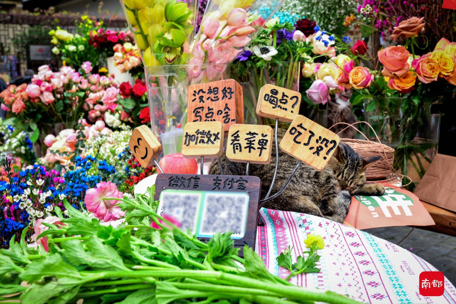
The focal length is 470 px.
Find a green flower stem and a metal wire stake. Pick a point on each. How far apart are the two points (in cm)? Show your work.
Green flower stem: pixel (242, 281), depth: about 56.8 cm
Metal wire stake: pixel (276, 159), depth: about 81.3 cm
Gap across the image: about 15.7 cm
Depth gap = 81.3 - 56.8 = 24.5 cm
Straight-line distance = sqrt(gap across the image^2 + depth gap^2) = sqrt(15.7^2 + 24.5^2) = 29.1 cm
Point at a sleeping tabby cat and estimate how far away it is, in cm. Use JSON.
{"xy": [310, 182], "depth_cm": 101.0}
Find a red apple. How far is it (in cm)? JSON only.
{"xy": [178, 164], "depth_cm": 96.8}
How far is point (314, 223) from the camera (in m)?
0.84
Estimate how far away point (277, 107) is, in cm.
81.3
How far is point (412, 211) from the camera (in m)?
0.97
